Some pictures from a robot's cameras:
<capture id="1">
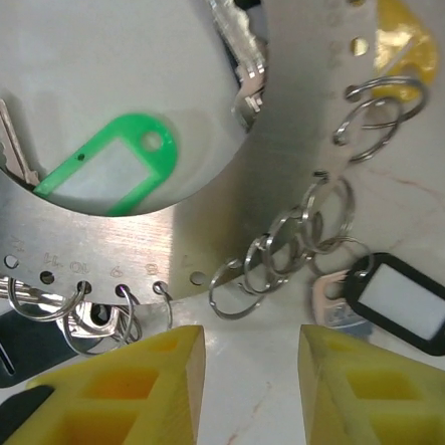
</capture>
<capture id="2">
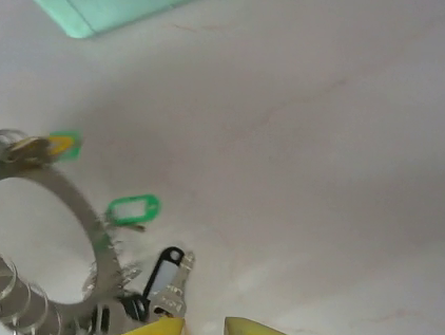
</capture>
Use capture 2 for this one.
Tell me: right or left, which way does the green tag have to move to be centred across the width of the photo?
right

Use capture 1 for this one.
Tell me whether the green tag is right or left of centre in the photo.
left

